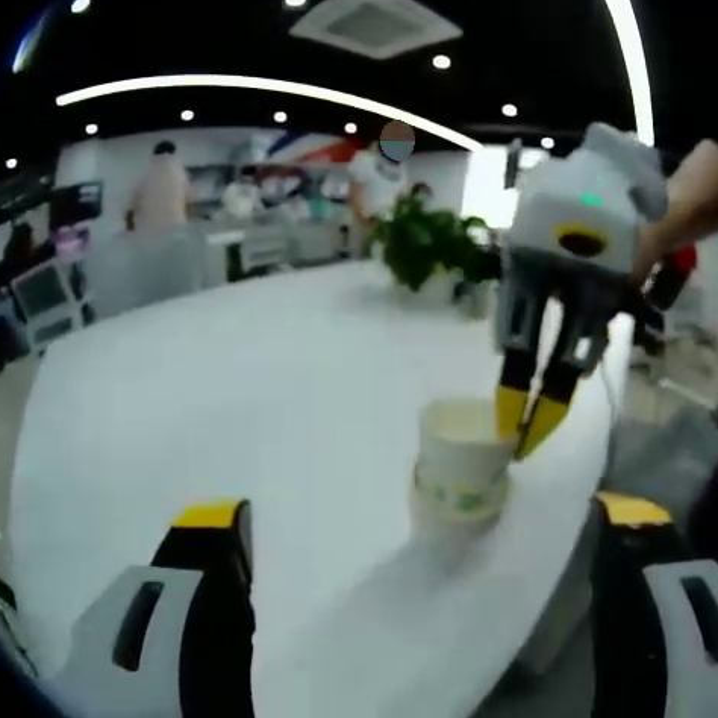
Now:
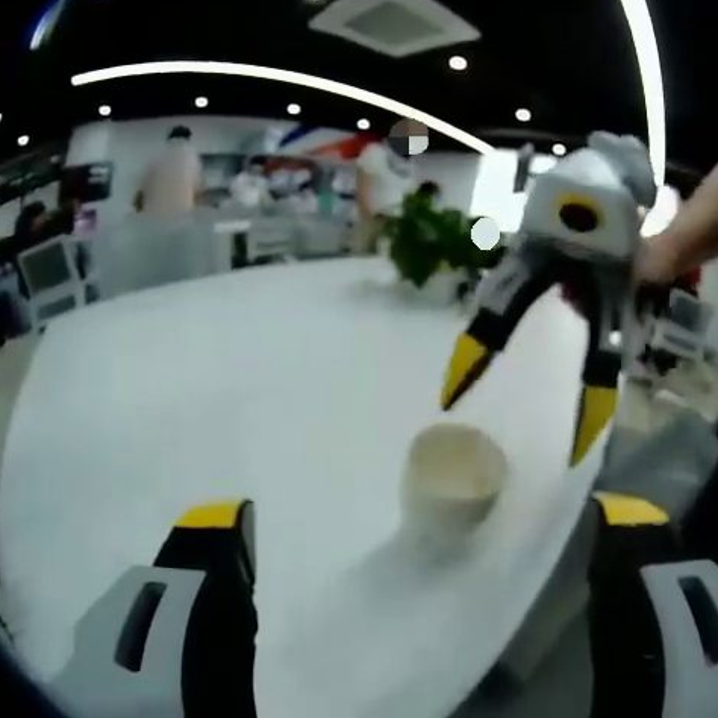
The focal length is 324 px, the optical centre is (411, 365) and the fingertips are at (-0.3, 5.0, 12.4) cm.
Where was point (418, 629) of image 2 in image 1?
[432, 633]
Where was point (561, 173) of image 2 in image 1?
[558, 190]
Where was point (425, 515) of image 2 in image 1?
[434, 523]
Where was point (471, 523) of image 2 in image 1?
[480, 528]
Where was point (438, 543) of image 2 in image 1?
[447, 548]
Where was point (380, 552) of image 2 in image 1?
[390, 560]
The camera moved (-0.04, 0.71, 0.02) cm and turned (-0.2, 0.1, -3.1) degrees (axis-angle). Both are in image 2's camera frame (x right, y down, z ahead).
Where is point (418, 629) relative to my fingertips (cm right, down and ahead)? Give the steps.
Match in image 1: (432, 633)
Lens distortion: too large to triangulate
Depth ≈ 18.7 cm
Right of the camera ≈ 0.5 cm
Down from the camera ≈ 20.3 cm
Offset = (right, down, depth) - fingertips = (0.5, 20.3, 18.7) - (-0.3, 5.0, 12.4) = (0.8, 15.3, 6.3) cm
Between the fingers? no
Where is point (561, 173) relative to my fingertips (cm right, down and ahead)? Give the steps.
Match in image 1: (558, 190)
Lens distortion: too large to triangulate
Depth ≈ 14.0 cm
Right of the camera ≈ 8.2 cm
Down from the camera ≈ -10.5 cm
Offset = (right, down, depth) - fingertips = (8.2, -10.5, 14.0) - (-0.3, 5.0, 12.4) = (8.5, -15.5, 1.6) cm
Between the fingers? no
